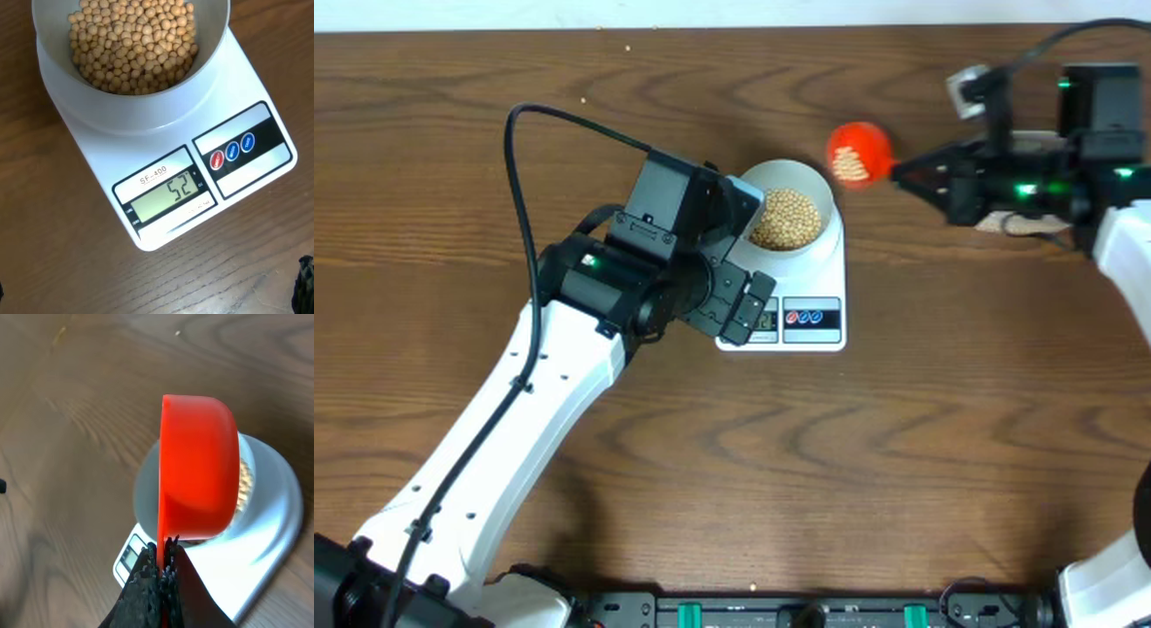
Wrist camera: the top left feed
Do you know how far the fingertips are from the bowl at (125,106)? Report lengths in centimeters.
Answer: Something like 13.6 centimeters.
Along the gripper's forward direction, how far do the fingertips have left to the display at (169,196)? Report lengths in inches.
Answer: Looks like 5.7 inches.
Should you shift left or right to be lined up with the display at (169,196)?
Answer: Easy: right.
